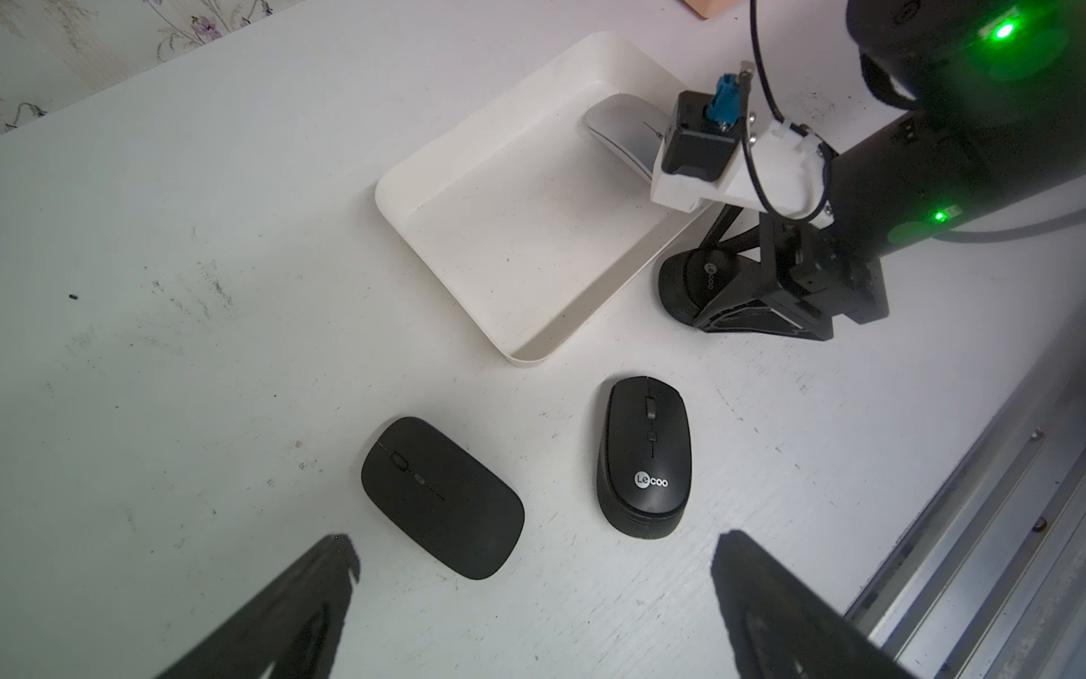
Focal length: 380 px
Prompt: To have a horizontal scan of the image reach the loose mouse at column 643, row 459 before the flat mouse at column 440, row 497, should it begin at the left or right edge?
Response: right

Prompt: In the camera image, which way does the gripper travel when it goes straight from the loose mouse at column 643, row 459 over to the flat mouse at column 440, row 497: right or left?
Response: left

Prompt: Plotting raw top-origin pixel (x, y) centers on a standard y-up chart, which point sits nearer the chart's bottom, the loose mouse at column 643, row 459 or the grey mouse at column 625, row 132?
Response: the grey mouse

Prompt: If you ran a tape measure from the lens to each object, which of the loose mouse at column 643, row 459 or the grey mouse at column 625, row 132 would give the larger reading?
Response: the grey mouse

